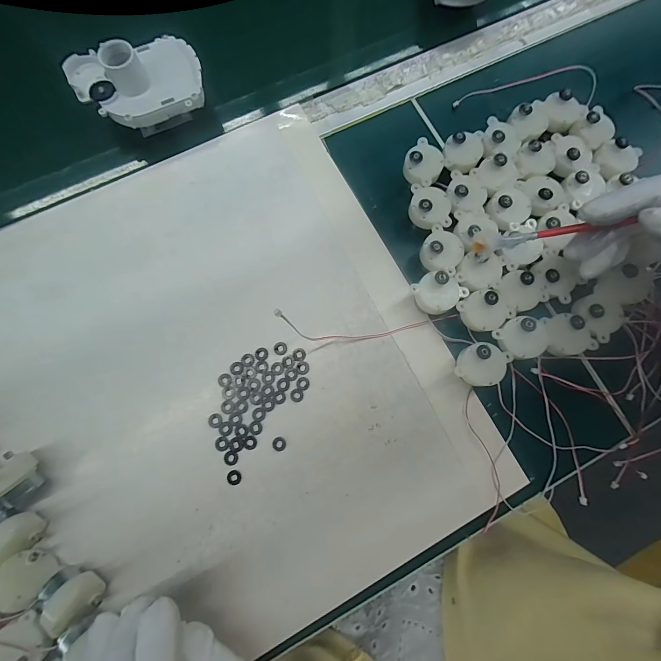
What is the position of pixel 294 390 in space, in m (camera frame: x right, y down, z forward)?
(-0.029, 0.047, 0.260)

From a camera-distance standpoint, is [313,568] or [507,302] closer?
[313,568]

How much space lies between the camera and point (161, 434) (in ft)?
0.828

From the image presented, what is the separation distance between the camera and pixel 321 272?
0.280 meters

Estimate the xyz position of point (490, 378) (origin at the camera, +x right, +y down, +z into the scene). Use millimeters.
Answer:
(118, 36, 242)

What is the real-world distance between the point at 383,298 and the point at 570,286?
0.145 m

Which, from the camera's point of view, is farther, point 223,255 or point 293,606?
point 223,255

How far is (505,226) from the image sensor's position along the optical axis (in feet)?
0.863

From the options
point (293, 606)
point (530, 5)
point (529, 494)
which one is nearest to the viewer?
point (293, 606)

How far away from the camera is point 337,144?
0.995ft

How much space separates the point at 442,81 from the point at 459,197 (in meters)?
0.141

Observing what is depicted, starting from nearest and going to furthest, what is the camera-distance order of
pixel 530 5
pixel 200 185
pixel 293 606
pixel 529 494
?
pixel 293 606 < pixel 529 494 < pixel 200 185 < pixel 530 5

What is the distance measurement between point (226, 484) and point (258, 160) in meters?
0.275

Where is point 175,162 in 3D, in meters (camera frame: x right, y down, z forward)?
(-0.139, -0.150, 0.293)

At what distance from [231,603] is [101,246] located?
0.293 meters

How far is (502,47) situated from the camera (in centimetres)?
32.5

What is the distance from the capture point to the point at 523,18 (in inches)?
13.07

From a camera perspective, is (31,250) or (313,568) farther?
(31,250)

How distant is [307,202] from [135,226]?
0.149 m

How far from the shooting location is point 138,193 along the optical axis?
288mm

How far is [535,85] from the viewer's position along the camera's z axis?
0.291m

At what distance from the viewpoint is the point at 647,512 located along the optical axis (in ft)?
2.588

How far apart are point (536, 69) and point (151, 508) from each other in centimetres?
52.5
